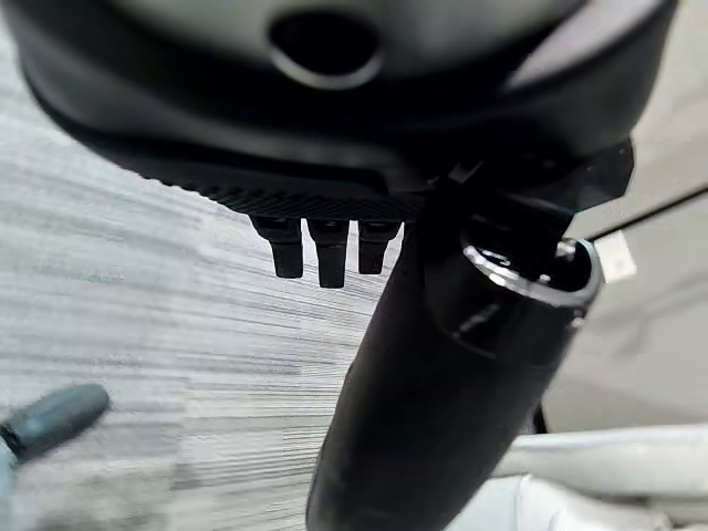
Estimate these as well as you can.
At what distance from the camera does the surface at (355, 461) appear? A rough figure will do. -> about 8 centimeters
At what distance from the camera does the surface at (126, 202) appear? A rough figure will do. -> about 59 centimeters
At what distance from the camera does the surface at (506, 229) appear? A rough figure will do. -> about 6 centimeters
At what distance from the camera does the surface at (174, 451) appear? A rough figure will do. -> about 54 centimeters
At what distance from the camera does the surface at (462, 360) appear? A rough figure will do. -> about 6 centimeters
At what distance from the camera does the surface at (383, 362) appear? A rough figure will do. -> about 7 centimeters
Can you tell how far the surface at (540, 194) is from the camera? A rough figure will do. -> about 6 centimeters
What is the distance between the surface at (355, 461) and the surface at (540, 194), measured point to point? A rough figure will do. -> about 7 centimeters
